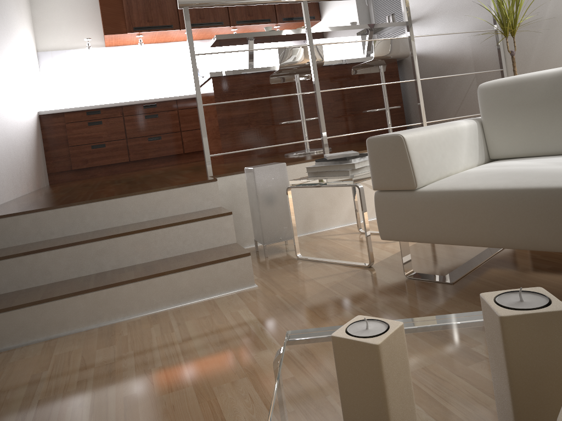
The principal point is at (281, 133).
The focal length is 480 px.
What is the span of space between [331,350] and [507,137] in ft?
4.94

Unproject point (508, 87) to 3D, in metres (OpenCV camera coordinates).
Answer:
(0.97, -0.20, 2.05)

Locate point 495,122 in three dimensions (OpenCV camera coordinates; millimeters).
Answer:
(919, -48, 2060)

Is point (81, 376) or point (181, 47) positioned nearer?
point (81, 376)

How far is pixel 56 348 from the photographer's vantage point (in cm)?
170

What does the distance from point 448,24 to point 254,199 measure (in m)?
2.50

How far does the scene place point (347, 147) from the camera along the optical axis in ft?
12.4

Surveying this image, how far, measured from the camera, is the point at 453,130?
193 cm

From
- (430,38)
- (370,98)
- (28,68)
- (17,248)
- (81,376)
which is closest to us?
(81,376)

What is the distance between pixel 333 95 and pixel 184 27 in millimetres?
2266

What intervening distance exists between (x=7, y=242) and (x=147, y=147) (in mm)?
3357

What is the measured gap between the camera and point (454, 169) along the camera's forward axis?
186 centimetres

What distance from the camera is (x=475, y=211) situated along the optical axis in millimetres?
1518

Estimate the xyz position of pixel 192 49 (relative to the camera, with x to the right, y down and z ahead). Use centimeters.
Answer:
(-51, -49, 280)

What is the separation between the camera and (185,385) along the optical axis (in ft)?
4.27

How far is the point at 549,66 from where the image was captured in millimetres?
3203

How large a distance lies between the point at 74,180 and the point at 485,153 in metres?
4.53

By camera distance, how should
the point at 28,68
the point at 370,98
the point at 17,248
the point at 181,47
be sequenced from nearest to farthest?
the point at 17,248 < the point at 370,98 < the point at 28,68 < the point at 181,47

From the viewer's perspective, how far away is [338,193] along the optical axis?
304 centimetres

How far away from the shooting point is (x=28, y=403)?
4.35ft

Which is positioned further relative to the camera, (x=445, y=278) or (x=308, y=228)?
(x=308, y=228)

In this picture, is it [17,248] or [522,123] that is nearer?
[522,123]

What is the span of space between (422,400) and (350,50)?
17.3 ft
